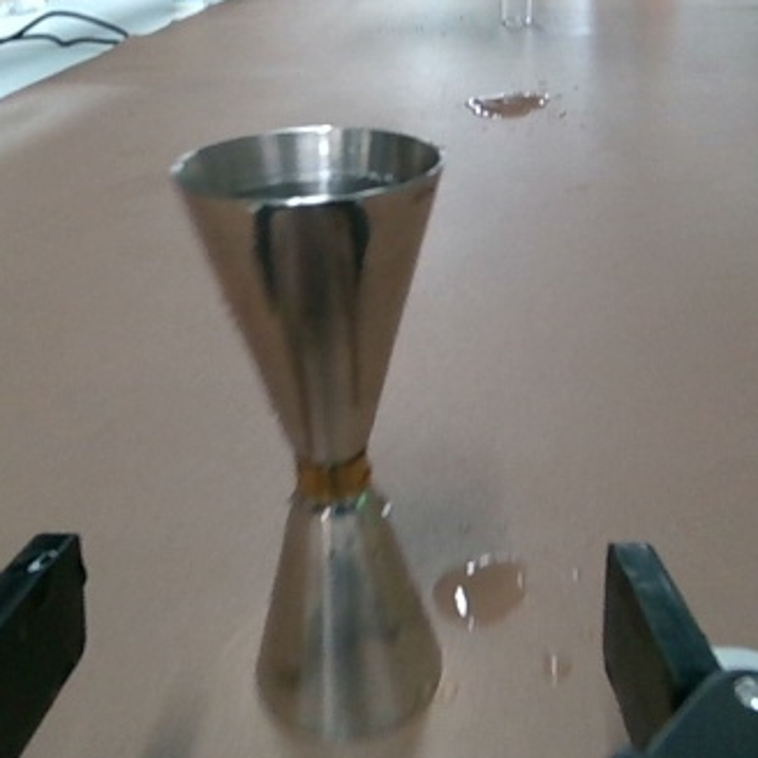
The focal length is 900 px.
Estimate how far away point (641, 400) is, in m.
0.30
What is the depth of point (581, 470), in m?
0.27
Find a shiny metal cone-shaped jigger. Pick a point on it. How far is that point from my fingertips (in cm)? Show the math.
Where the fingertips would meet: pixel (343, 586), depth ≈ 16.4 cm
Shiny metal cone-shaped jigger: pixel (313, 213), depth ≈ 13.7 cm
Ahead = object depth - fingertip depth = 13.7 - 16.4 = -2.7 cm
Right of the fingertips ≈ -0.3 cm
Down from the fingertips ≈ -6.7 cm
Distance = sqrt(ahead^2 + right^2 + down^2) = sqrt((-2.7)^2 + (-0.3)^2 + (-6.7)^2) = 7.2 cm
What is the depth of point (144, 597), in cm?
22.5
